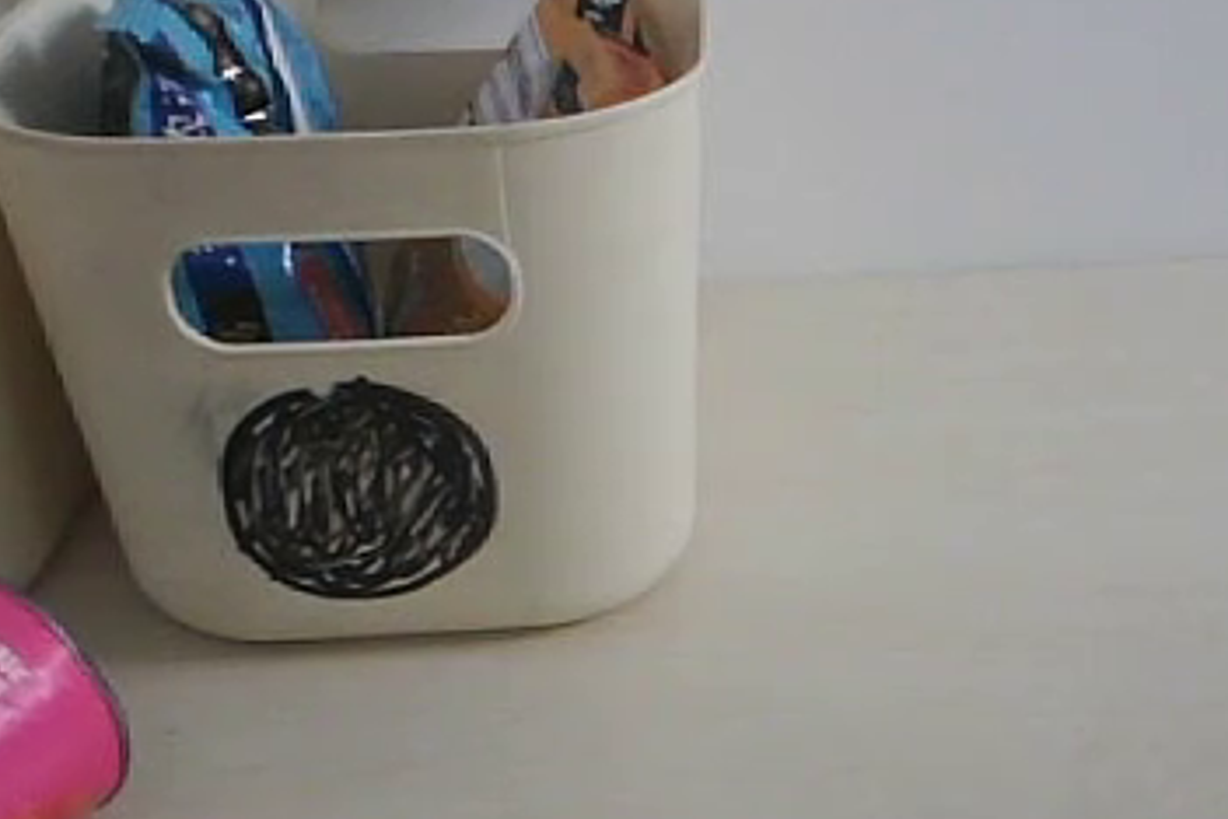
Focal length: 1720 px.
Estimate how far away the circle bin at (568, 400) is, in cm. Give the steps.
Actual span ≈ 15.7 cm
Opposite edges: (26, 266), (694, 266)
Apparent span = 694 − 26 = 668 px
Depth = focal length × actual span ÷ apparent span = 1720 × 15.7 ÷ 668 = 40.4 cm
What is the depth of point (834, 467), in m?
0.554
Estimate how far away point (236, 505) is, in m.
0.439
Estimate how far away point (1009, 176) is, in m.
0.660
